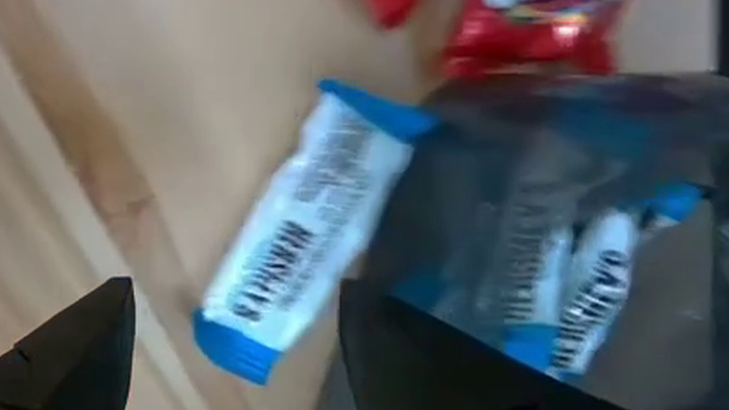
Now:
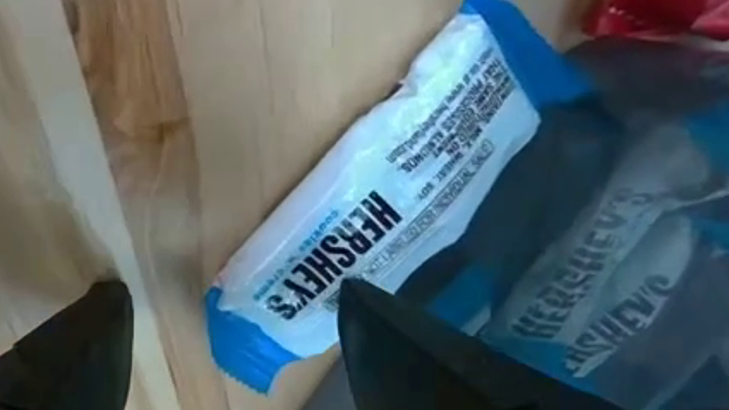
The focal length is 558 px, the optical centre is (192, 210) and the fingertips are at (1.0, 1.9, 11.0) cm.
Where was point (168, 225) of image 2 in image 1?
[158, 267]
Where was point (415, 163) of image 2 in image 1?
[313, 196]
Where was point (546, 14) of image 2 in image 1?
[401, 73]
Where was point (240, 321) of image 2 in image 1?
[223, 328]
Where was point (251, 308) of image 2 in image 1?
[227, 317]
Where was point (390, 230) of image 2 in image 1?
[310, 245]
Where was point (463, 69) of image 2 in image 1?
[332, 128]
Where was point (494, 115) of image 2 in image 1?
[367, 153]
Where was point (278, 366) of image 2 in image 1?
[267, 361]
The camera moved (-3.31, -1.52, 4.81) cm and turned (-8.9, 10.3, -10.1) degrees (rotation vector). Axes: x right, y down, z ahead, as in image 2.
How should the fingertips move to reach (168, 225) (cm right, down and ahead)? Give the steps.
Match in image 1: (158, 267)
Lens distortion: small
Corrected for the turn = (158, 267) rotated by (8.9, -10.3, 10.1) degrees = (54, 165)
Disparity in x = 54 - 168 = -114 px
Pixels from centre = 54 - 192 = -138 px
Depth = (focal length · move right - pixels from centre · move ahead) / disparity = (558 · (-3.31) - (-138) · 4.81) / (-114) = (-1846.98 - (-663.78)) / (-114) = -1183.2 / (-114) = 10.4 cm
Right of the camera = (x - centre x) · depth / focal length = (168 - 192) · 10.4 / 558 = -0.4 cm
Down from the camera = (y - centre y) · depth / focal length = (225 - 210) · 10.4 / 558 = 0.3 cm
From the fingertips = (right, down, depth) - fingertips = (-0.4, 0.3, 10.4) - (1.0, 1.9, 11.0) = (-1.4, -1.6, -0.6) cm
Would the fingertips close on that exact spot? maybe
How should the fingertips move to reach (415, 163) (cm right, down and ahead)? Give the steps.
Match in image 1: (313, 196)
Lens distortion: small
Corrected for the turn = (313, 196) rotated by (8.9, -10.3, 10.1) degrees = (220, 122)
Disparity in x = 220 - 415 = -195 px
Pixels from centre = 220 - 192 = 28 px
Depth = (focal length · move right - pixels from centre · move ahead) / disparity = (558 · (-3.31) - 28 · 4.81) / (-195) = (-1846.98 - 134.68) / (-195) = -1981.66 / (-195) = 10.2 cm
Right of the camera = (x - centre x) · depth / focal length = (415 - 192) · 10.2 / 558 = 4.1 cm
Down from the camera = (y - centre y) · depth / focal length = (163 - 210) · 10.2 / 558 = -0.9 cm
From the fingertips = (right, down, depth) - fingertips = (4.1, -0.9, 10.2) - (1.0, 1.9, 11.0) = (3.1, -2.8, -0.8) cm
Would the fingertips close on that exact spot? no
